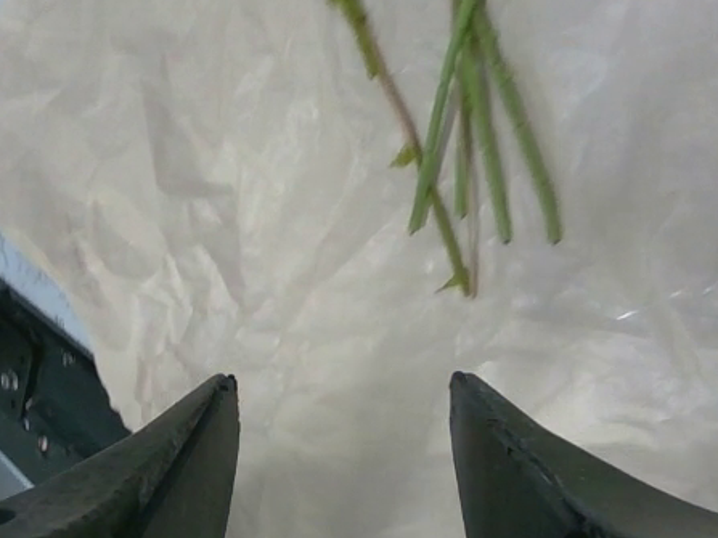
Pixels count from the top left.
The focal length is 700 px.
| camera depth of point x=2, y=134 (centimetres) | 46.6 |
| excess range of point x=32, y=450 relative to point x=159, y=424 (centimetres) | 40.6 |
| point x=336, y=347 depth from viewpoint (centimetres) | 36.1 |
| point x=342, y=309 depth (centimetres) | 35.7 |
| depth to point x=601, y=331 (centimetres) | 29.1 |
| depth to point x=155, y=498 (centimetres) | 8.4 |
